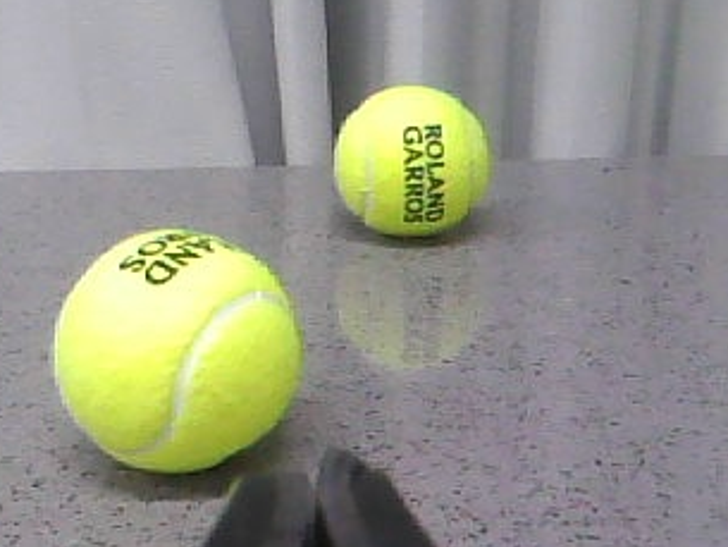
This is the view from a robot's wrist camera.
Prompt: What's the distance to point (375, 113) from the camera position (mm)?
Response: 510 millimeters

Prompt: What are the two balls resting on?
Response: Both balls are resting on a grey speckled surface.

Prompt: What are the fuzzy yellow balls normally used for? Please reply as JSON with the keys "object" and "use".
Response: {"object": "tennis ball", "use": "playing tennis"}

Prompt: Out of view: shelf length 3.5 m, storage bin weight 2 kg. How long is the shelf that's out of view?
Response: 3.5 m

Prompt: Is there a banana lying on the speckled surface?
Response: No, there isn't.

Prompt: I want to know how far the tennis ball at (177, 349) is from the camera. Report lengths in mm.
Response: 300 millimeters

